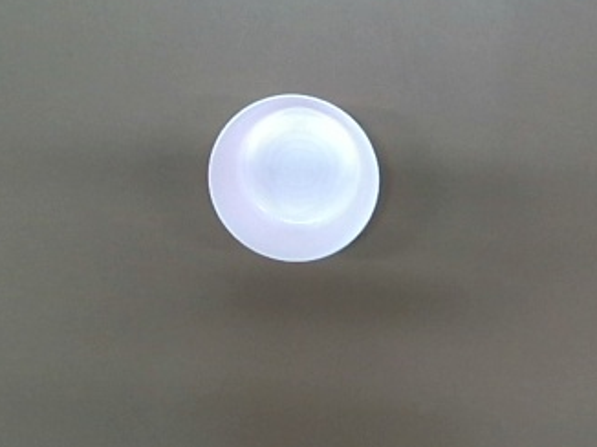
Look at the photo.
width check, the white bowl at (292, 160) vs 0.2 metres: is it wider no
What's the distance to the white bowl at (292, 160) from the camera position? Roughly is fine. 54 centimetres, roughly.
